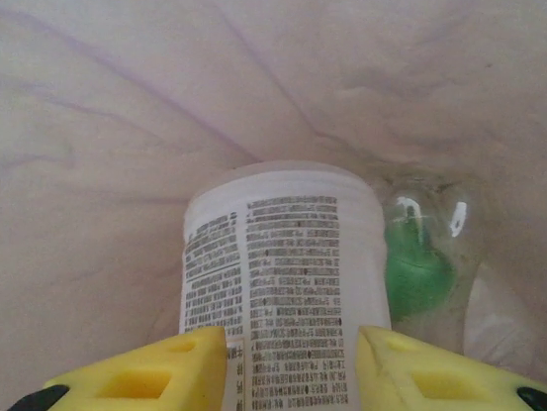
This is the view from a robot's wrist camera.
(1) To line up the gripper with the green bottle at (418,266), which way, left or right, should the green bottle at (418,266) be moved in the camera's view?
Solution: Left.
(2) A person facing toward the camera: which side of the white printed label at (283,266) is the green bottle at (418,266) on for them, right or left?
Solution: Left.
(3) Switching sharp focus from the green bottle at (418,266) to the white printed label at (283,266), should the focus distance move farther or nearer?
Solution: Nearer.
